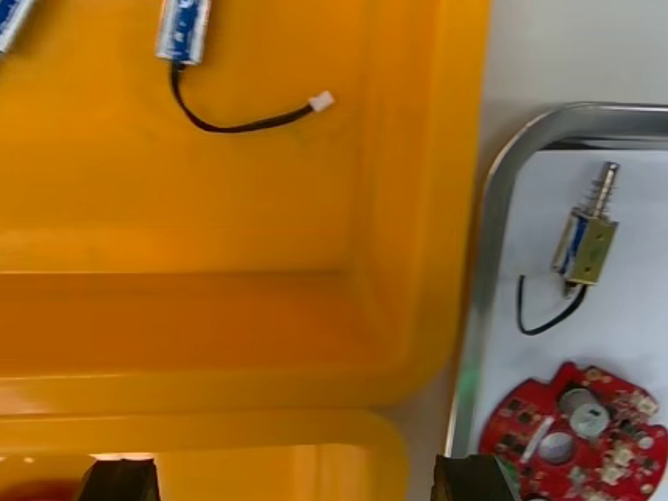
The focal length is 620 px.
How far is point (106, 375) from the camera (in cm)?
19.3
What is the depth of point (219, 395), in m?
0.200
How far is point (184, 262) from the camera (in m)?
0.255
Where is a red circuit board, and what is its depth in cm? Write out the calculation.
Location: (611, 478)
Opposite edges: (537, 497), (628, 382)
Apparent size = sqrt((628 - 537)^2 + (497 - 382)^2) = 147 px
Physical size ≈ 7.3 cm
Distance = focal length * physical size / apparent size = 620 * 7.3 / 147 = 30.8 cm
